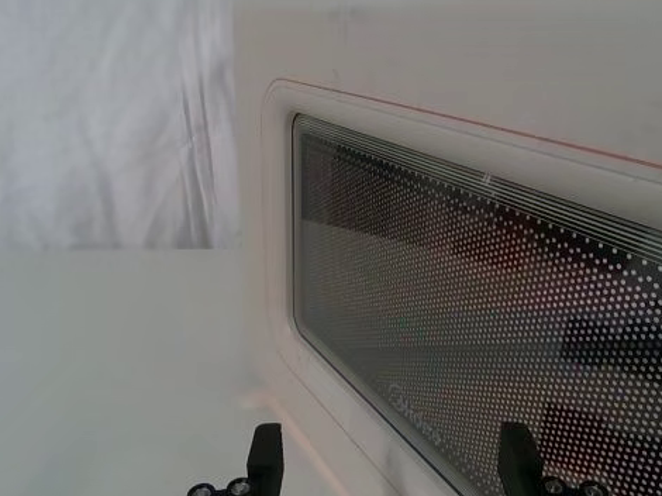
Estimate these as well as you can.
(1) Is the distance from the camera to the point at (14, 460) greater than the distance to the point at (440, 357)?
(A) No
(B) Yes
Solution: B
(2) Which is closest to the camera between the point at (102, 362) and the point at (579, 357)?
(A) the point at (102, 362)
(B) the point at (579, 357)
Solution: B
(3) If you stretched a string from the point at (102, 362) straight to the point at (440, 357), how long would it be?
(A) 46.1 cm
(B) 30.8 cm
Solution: B
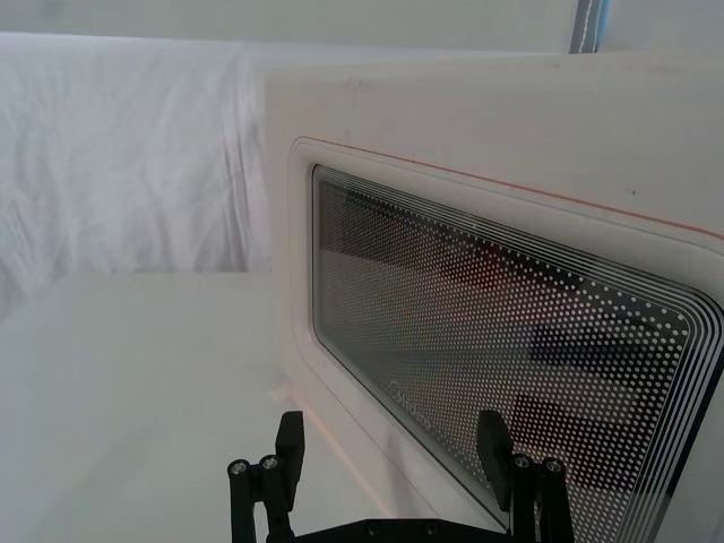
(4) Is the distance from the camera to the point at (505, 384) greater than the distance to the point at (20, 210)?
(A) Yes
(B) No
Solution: B
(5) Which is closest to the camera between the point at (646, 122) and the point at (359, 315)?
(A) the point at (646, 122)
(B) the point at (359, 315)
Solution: A
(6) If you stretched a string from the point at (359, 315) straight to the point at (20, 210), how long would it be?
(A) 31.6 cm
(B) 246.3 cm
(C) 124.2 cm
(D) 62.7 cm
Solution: D
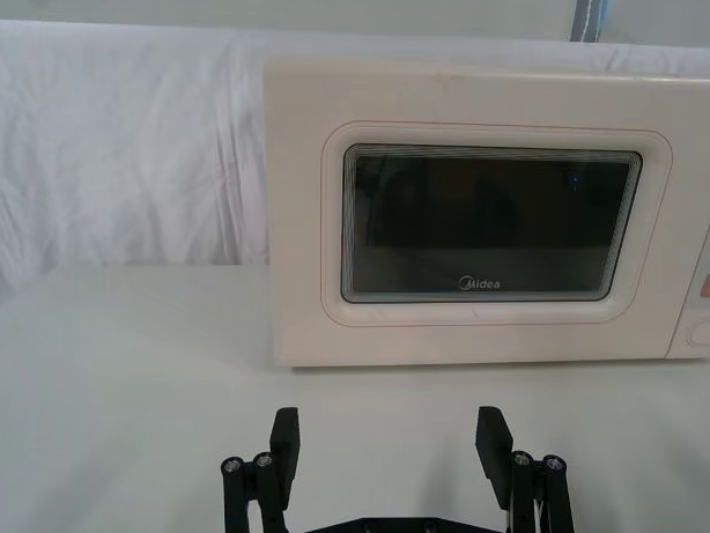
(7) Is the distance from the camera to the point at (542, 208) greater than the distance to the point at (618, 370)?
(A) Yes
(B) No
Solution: B
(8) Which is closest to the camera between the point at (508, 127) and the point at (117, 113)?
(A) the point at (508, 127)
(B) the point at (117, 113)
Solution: A
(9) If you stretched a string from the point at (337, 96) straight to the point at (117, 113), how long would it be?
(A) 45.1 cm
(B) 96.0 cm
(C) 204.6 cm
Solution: A
